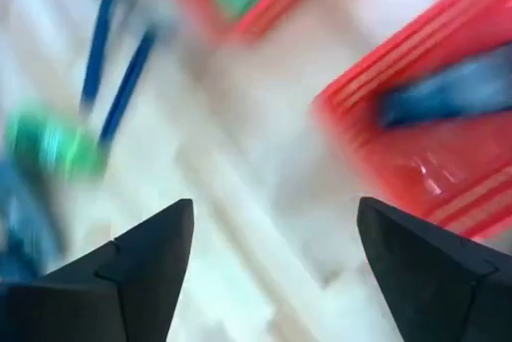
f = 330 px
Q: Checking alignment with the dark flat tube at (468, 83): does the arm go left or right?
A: right
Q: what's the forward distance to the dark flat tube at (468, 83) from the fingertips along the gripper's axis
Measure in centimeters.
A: 10.8cm
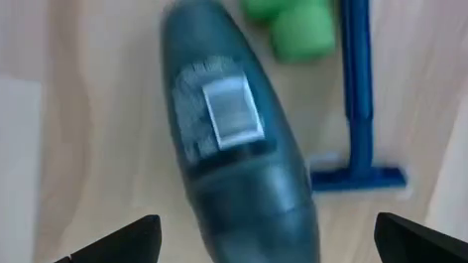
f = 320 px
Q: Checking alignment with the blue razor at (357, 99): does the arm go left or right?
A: right
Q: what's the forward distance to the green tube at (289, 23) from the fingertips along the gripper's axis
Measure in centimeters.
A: 3.3cm
